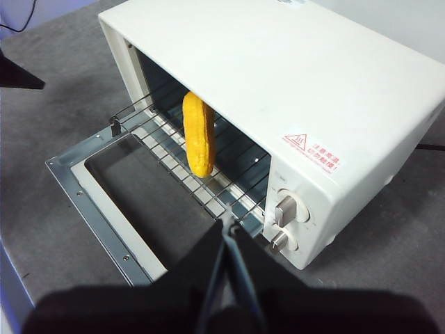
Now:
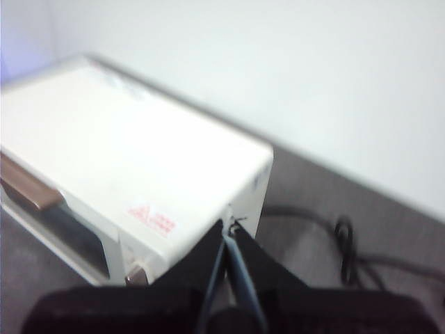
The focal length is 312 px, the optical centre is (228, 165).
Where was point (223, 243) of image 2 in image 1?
on the gripper
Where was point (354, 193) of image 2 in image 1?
out of view
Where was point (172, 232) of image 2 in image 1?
[337, 168]
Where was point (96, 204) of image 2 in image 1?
[249, 126]
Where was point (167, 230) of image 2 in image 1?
[331, 165]
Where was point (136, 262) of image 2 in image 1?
[288, 193]
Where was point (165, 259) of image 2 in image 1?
[329, 198]
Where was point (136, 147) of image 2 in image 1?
[286, 61]
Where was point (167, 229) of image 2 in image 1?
[331, 164]
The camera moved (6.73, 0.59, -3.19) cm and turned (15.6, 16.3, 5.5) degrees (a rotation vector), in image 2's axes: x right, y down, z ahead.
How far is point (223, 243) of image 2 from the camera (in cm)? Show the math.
Match in image 1: it moves with the camera, so can't triangulate
Depth by eye ≈ 10.6 cm
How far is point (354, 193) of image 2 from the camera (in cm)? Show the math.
Match in image 1: out of view, so can't triangulate
Depth by eye ≈ 66.9 cm
